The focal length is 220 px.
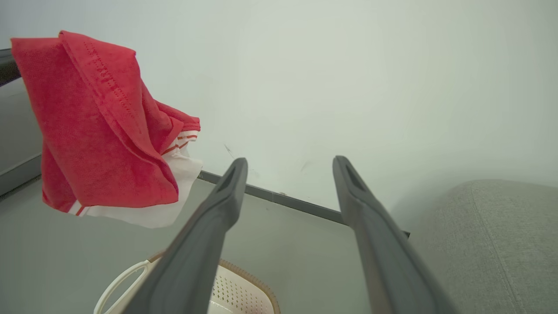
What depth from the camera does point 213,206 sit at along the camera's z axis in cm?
7.8

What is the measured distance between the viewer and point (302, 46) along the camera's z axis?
431 mm

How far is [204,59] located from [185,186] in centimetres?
40.3

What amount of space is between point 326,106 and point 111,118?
1.295 feet

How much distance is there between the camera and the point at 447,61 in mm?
352

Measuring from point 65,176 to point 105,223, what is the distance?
628mm

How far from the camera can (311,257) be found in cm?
58.5

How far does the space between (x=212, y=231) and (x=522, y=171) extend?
575 mm

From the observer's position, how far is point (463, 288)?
25.7 cm

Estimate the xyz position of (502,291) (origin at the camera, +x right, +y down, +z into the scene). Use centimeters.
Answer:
(23.6, 14.5, 21.4)

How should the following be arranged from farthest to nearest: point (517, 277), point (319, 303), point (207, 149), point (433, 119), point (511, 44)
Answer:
point (207, 149) → point (319, 303) → point (433, 119) → point (511, 44) → point (517, 277)

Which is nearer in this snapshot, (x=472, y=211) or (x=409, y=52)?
(x=472, y=211)

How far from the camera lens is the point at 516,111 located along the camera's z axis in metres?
0.35

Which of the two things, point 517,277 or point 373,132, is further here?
point 373,132

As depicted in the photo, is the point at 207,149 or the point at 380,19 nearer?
the point at 380,19

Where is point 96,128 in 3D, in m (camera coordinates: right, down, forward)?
(-0.168, -0.024, 0.192)

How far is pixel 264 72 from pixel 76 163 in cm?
38.9

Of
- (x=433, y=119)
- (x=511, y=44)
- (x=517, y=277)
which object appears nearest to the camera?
(x=517, y=277)

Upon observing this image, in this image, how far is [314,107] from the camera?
490 mm

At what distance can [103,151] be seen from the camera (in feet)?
0.66

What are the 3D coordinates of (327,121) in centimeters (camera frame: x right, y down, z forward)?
(11.0, -7.6, 49.7)

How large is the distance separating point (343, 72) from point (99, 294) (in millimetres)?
759

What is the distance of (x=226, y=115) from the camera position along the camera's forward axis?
1.994 feet
